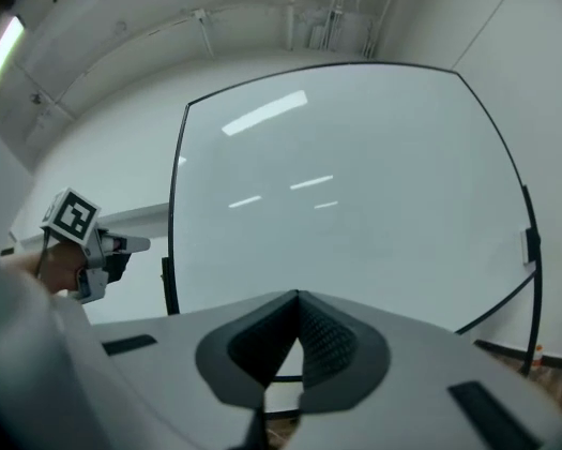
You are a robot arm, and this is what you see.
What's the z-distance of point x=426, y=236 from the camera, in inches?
about 10.9 in

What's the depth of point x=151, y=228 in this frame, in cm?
about 90.5 cm

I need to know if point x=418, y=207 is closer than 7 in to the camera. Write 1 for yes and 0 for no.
0

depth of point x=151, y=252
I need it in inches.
about 34.4 in

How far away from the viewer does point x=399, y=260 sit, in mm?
about 288 mm

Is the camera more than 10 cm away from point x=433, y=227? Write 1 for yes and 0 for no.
1

